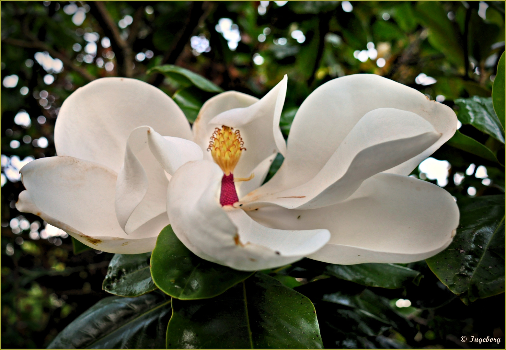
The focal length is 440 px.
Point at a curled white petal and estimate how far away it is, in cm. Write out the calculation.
Location: (344, 116)
Endpoints: (288, 144), (449, 107)
Span in pixels = sqrt((449 - 288)**2 + (144 - 107)**2) = 165 px
Actual span ~ 9.2 cm
Distance = focal length * actual span / span in pixels = 440 * 9.2 / 165 = 24.5 cm
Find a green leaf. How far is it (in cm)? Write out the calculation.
Location: (188, 270)
Endpoints: (152, 254), (228, 287)
Span in pixels = sqrt((228 - 152)**2 + (287 - 254)**2) = 83 px
Actual span ~ 3.9 cm
Distance = focal length * actual span / span in pixels = 440 * 3.9 / 83 = 20.7 cm
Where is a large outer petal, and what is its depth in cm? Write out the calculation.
Location: (377, 221)
Endpoints: (251, 216), (458, 216)
Span in pixels = 458 - 251 = 207 px
Actual span ~ 10.4 cm
Distance = focal length * actual span / span in pixels = 440 * 10.4 / 207 = 22.1 cm
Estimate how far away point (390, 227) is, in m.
0.218
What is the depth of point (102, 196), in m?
0.232
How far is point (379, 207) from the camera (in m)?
0.226
